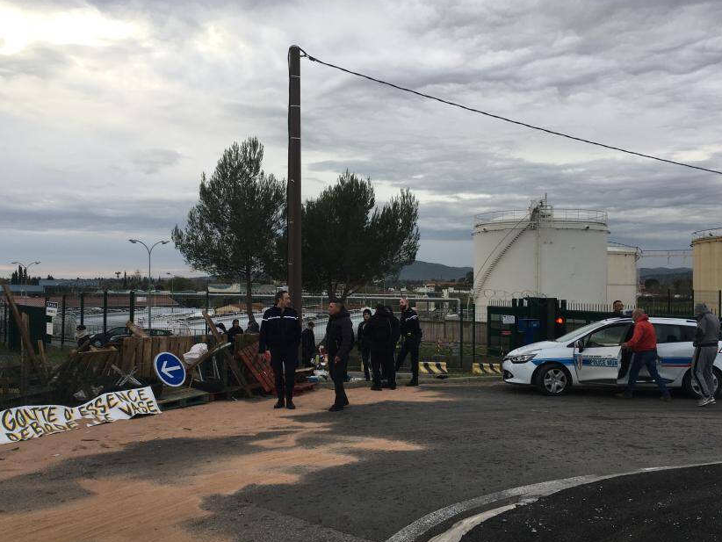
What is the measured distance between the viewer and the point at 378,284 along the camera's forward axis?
42.7 meters

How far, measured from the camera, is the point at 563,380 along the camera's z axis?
12677mm

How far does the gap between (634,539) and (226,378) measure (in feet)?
26.4

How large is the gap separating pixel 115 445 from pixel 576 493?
5239mm

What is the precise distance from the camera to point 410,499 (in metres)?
5.99

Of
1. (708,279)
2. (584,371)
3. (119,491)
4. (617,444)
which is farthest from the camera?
(708,279)

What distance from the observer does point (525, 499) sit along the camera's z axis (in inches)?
231

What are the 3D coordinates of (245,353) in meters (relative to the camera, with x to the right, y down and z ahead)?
(-2.04, 1.46, 12.06)

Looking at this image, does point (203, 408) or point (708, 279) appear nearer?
point (203, 408)

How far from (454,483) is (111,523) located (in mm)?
3077

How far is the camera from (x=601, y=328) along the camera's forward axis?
1270 cm

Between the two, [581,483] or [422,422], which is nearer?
[581,483]

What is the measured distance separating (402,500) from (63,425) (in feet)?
17.7

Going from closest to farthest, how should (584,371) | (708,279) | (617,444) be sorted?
(617,444), (584,371), (708,279)

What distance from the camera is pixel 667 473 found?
670 cm

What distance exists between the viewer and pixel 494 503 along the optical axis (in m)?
5.82

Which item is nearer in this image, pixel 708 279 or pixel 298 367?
pixel 298 367

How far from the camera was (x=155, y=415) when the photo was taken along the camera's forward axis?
1011cm

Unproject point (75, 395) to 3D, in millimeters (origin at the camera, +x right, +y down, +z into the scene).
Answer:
(-4268, 1862, 10128)

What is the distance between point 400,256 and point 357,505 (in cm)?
3407

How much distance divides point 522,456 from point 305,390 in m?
6.17

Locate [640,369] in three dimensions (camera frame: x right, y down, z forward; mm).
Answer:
(4932, 1736, 12173)

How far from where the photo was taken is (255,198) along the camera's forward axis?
35.2 meters
